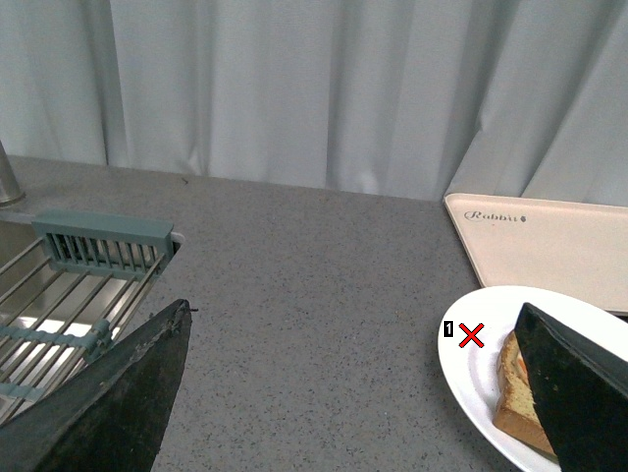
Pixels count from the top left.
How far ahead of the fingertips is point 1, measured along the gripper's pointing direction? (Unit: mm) 210
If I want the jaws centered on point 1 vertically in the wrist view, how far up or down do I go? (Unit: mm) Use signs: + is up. -204
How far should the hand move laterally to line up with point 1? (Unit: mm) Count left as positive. -147
